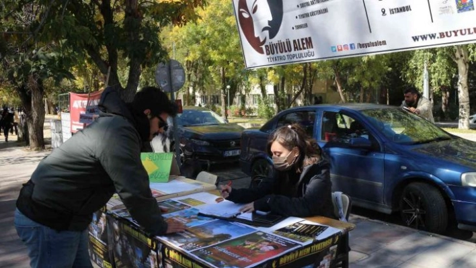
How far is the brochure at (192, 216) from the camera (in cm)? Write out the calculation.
Edges: (163, 214), (215, 219)
Physical size ≈ 33.4 cm
Size in pixels = sqrt((215 - 163)^2 + (219 - 214)^2) = 52 px
Focal length ≈ 410 px
Distance from the camera = focal length * physical size / size in pixels = 410 * 33.4 / 52 = 263.3 cm
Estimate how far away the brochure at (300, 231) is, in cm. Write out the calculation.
Edges: (273, 232), (328, 226)
Physical size ≈ 31.0 cm
Size in pixels = sqrt((328 - 273)^2 + (232 - 226)^2) = 55 px
Distance from the camera = focal length * physical size / size in pixels = 410 * 31.0 / 55 = 231.1 cm
